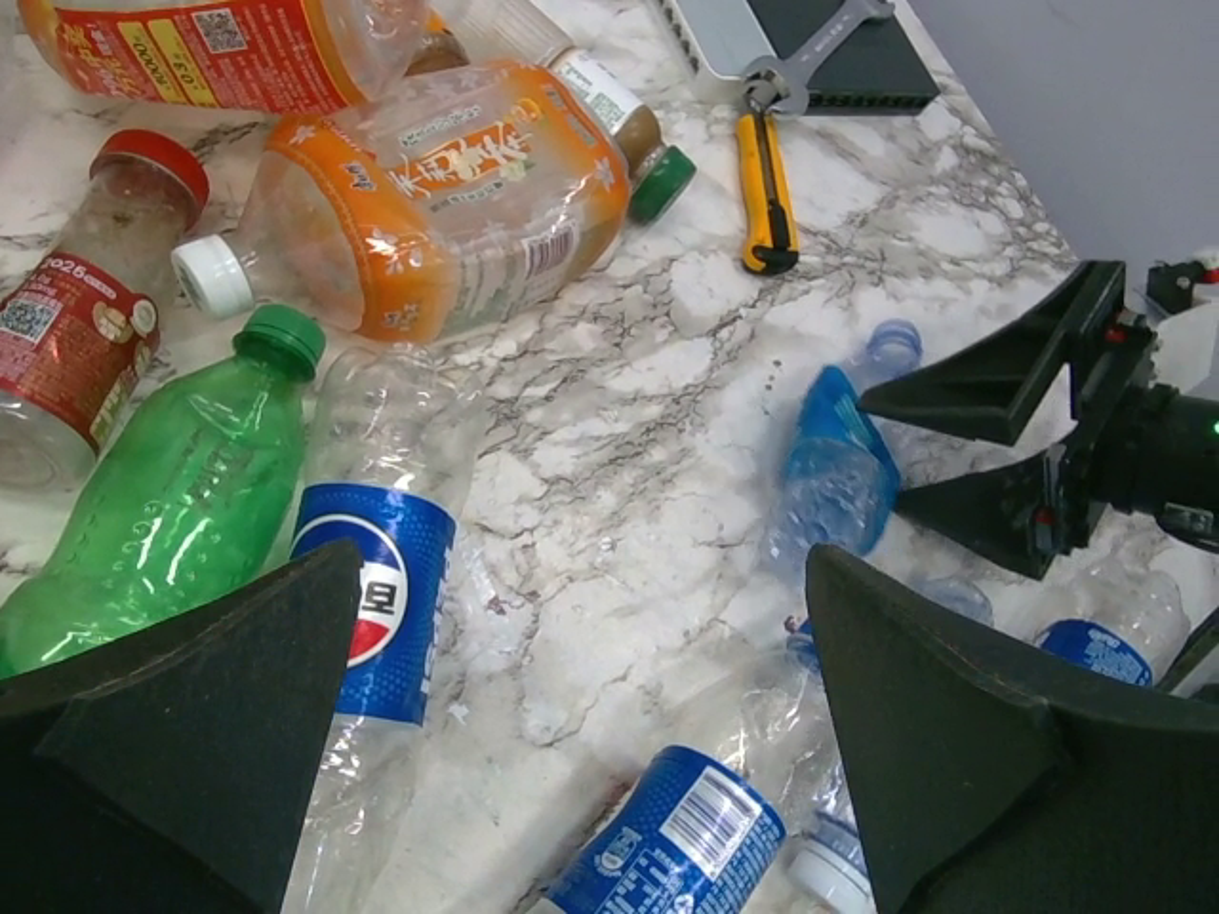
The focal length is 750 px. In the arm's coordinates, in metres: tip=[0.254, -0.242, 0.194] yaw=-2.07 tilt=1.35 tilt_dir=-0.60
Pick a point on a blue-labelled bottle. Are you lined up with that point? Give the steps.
Blue-labelled bottle: pixel (840, 476)
Where the gripper would land if it went straight down: (437, 679)
Offset right in the image ≈ 0.189 m
Offset up in the image ≈ 0.112 m
Image right, in the arm's axes = (cos(yaw), sin(yaw)) = (cos(-2.07), sin(-2.07)) = (-0.479, -0.878)
Image up, in the arm's axes = (-sin(yaw), cos(yaw)) = (0.878, -0.479)
Move = offset right * image right + offset up * image up = 0.189 * (-0.479, -0.878) + 0.112 * (0.878, -0.479) = (0.008, -0.220) m
New position = tip + move = (0.254, -0.242) + (0.008, -0.220) = (0.262, -0.462) m
Length of the move = sqrt(0.008^2 + (-0.220)^2) = 0.220 m
Lined up (within 0.02 m)? 0.220 >= 0.02, so no
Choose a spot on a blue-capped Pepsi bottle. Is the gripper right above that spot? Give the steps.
Blue-capped Pepsi bottle: pixel (400, 427)
Where the gripper would land if it went straight down: (437, 679)
Offset right in the image ≈ -0.026 m
Offset up in the image ≈ 0.095 m
Image right, in the arm's axes = (cos(yaw), sin(yaw)) = (cos(-2.07), sin(-2.07)) = (-0.479, -0.878)
Image up, in the arm's axes = (-sin(yaw), cos(yaw)) = (0.878, -0.479)
Move = offset right * image right + offset up * image up = -0.026 * (-0.479, -0.878) + 0.095 * (0.878, -0.479) = (0.096, -0.023) m
New position = tip + move = (0.254, -0.242) + (0.096, -0.023) = (0.350, -0.265) m
Length of the move = sqrt(0.096^2 + (-0.023)^2) = 0.099 m
Lined up (within 0.02 m)? 0.099 >= 0.02, so no
